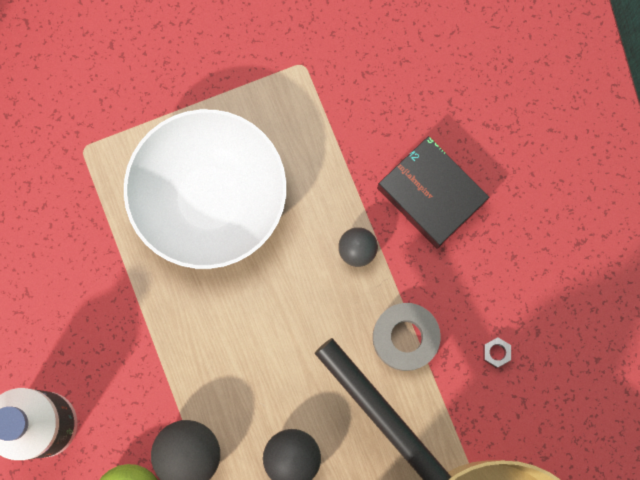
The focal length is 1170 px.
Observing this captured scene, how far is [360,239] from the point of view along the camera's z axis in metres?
1.158

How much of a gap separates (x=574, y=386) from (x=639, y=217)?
18.7 cm

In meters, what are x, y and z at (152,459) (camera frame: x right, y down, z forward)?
(-0.159, 0.209, 1.116)

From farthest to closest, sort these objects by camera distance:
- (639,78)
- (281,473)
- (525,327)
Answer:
(639,78)
(525,327)
(281,473)

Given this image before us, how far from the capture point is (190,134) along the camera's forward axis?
1189 mm

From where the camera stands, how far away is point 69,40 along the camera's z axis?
4.038 ft

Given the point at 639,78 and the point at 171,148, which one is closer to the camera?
the point at 171,148

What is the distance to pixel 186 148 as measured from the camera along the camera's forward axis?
119.7cm

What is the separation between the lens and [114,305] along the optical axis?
1187 mm

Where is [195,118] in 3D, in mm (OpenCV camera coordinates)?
(-124, -121, 1173)

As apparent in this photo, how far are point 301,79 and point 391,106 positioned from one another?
0.322ft

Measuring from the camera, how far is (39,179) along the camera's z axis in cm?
120.7

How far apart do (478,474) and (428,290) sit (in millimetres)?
189

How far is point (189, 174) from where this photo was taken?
3.950 ft

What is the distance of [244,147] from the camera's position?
119.1cm

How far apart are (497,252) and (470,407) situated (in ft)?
0.523

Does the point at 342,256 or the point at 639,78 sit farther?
the point at 639,78
